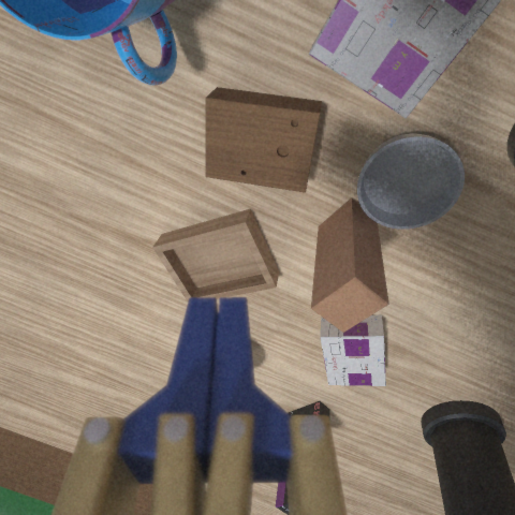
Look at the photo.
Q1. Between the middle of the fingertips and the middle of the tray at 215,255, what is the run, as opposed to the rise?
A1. 16 cm

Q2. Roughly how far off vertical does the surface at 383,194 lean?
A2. 90°

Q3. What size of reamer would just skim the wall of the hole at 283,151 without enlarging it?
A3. 1 cm

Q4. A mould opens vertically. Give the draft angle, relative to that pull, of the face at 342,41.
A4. 90°

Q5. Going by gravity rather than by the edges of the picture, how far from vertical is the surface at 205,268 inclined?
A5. 90°

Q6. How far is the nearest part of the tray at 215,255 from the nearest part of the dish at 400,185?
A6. 9 cm

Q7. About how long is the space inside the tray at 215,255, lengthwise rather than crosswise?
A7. 8 cm

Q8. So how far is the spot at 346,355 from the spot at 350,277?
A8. 18 cm

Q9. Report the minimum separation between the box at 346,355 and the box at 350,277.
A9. 9 cm

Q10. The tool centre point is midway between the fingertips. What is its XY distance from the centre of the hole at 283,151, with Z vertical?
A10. 3 cm

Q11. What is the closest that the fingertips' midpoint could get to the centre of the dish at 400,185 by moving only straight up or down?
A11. 10 cm

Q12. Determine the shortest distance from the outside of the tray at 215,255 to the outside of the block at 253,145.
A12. 4 cm

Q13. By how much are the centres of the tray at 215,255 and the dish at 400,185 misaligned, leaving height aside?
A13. 18 cm

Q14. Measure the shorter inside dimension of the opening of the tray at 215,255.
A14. 6 cm

